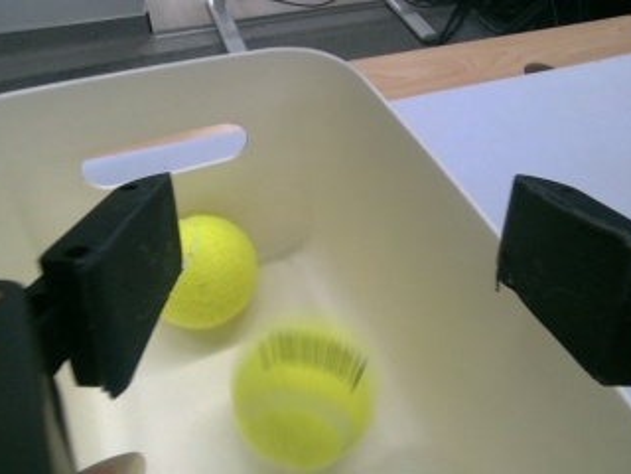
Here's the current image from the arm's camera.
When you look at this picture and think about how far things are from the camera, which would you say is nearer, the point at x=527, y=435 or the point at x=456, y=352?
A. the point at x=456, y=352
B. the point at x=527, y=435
B. the point at x=527, y=435

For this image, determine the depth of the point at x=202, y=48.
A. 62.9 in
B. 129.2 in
A. 62.9 in

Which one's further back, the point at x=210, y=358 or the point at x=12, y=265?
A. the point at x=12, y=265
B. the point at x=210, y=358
B. the point at x=210, y=358

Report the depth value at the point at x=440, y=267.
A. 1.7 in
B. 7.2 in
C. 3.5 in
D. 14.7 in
B. 7.2 in

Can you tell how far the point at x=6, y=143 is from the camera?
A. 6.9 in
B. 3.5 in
A. 6.9 in

